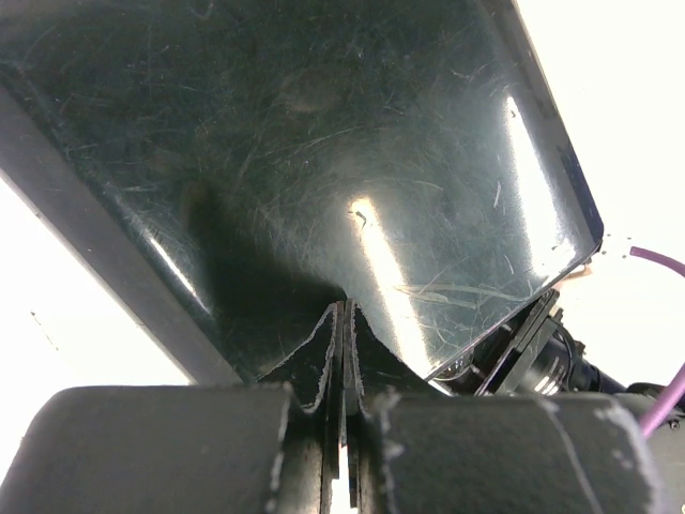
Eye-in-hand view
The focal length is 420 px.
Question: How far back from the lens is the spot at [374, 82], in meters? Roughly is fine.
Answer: 0.15 meters.

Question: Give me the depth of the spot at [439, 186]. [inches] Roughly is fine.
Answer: 6 inches.

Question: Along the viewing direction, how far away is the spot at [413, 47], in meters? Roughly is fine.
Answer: 0.15 meters.

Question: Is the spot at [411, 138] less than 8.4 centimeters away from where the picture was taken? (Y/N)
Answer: N.

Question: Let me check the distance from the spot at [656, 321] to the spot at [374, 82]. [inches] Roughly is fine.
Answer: 19 inches.

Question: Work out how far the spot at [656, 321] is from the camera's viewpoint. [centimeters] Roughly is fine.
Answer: 46 centimeters.

